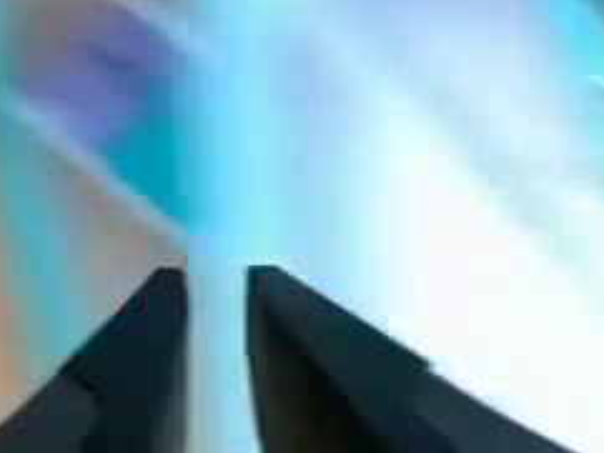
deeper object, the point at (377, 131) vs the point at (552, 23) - the point at (552, 23)
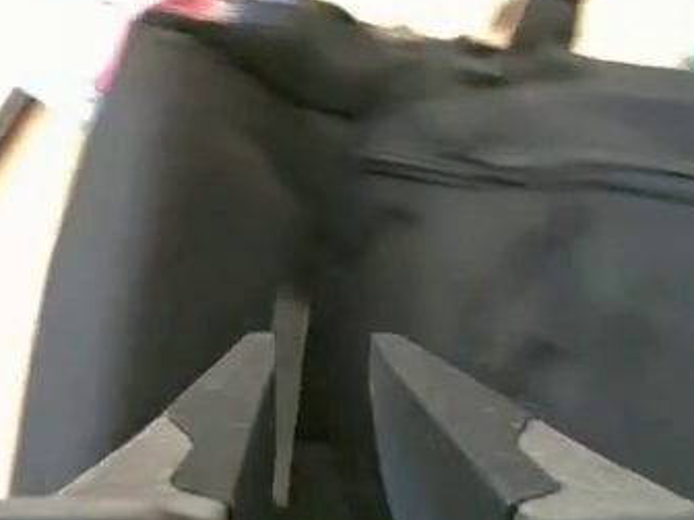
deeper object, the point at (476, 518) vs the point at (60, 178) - the point at (60, 178)
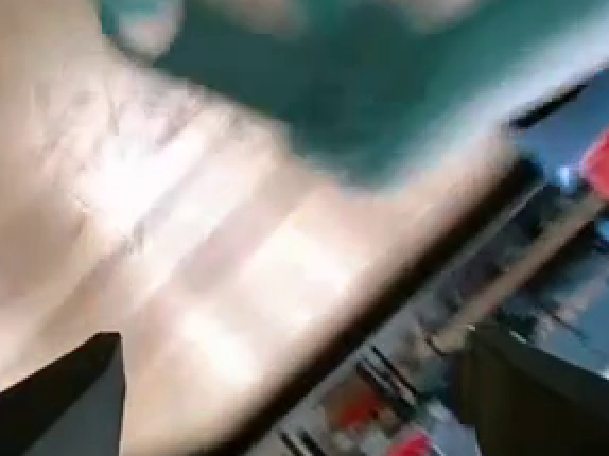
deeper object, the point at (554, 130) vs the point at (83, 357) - the point at (554, 130)
